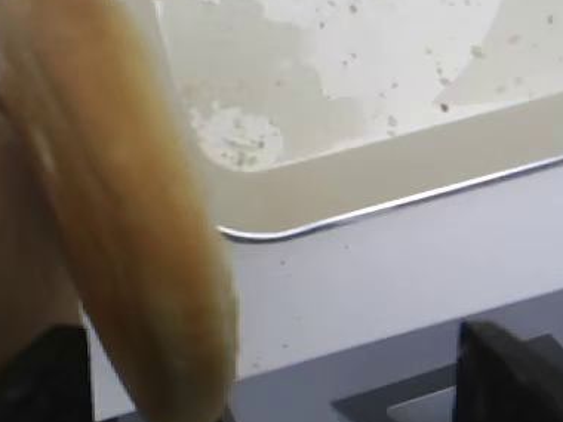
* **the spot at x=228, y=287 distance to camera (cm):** 11.5
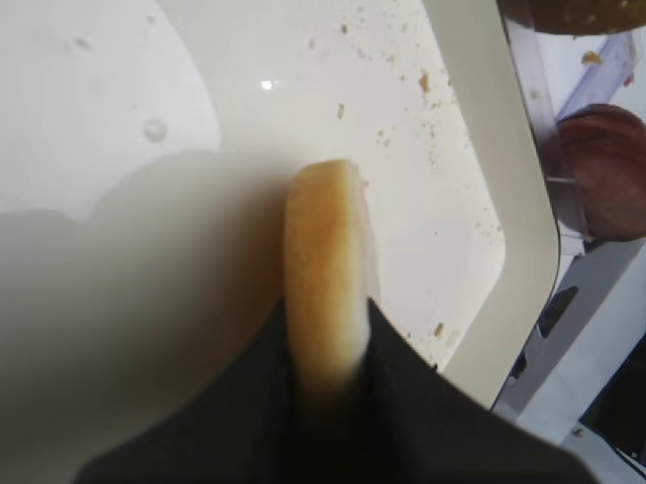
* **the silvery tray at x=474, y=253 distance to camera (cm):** 23.8
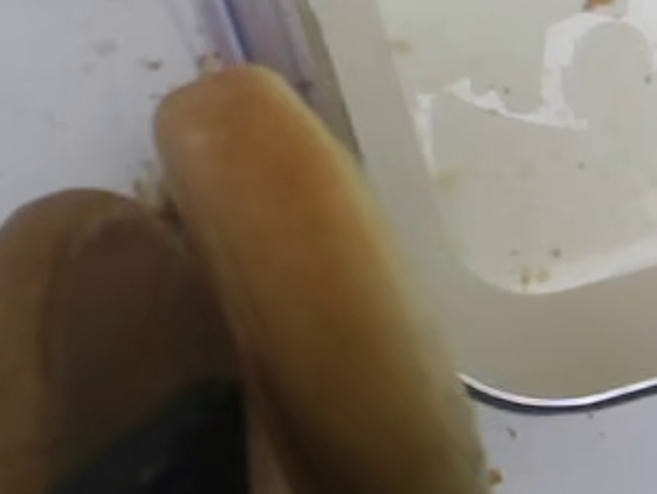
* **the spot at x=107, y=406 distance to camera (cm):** 13.5
